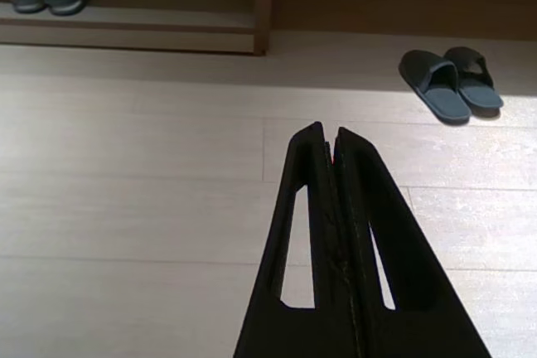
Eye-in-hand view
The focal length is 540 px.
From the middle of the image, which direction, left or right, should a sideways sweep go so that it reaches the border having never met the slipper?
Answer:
left
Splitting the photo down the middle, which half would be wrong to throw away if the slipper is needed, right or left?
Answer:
right
